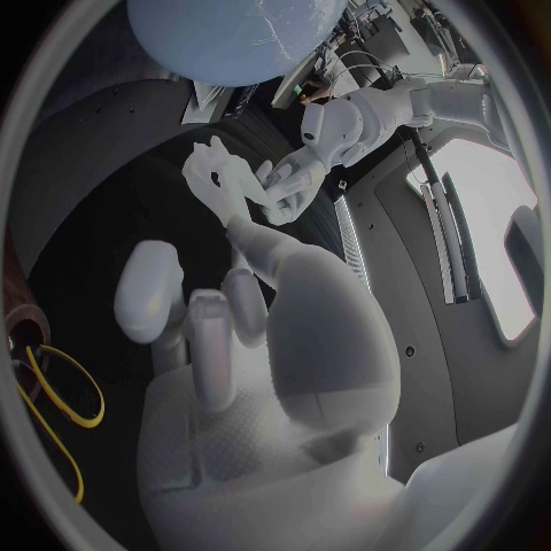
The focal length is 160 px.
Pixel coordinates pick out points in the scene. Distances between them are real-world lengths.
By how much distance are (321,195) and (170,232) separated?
214.6 cm

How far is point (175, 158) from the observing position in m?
0.591

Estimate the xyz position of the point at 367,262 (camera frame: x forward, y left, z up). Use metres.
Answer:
(1.640, -1.163, 0.123)

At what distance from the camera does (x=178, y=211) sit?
0.541 meters

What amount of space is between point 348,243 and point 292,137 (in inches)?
60.73

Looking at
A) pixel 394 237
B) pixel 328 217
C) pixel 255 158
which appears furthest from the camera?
pixel 328 217

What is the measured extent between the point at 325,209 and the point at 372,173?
1163mm

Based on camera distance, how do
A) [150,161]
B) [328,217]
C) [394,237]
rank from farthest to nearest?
[328,217] → [394,237] → [150,161]

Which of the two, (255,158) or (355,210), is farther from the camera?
(355,210)

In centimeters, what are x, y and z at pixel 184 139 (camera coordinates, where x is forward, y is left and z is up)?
(66.5, 48.9, 61.5)

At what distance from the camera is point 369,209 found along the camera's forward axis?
1901 millimetres

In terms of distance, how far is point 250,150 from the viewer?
110.4 centimetres

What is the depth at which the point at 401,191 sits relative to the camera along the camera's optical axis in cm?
153.0

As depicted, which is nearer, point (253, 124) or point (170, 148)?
point (170, 148)

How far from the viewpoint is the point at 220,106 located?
0.317m

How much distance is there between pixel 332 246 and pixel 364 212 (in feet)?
2.775

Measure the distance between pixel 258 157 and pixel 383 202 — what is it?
175.6 centimetres

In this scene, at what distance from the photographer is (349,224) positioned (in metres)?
2.105

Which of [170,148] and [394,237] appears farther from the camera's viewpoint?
[394,237]

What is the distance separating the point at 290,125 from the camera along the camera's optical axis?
1.899 metres

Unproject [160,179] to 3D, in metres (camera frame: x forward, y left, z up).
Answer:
(0.512, 0.471, 0.326)

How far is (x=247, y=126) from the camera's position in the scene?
48.52 inches

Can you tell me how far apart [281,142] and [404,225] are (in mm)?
1722
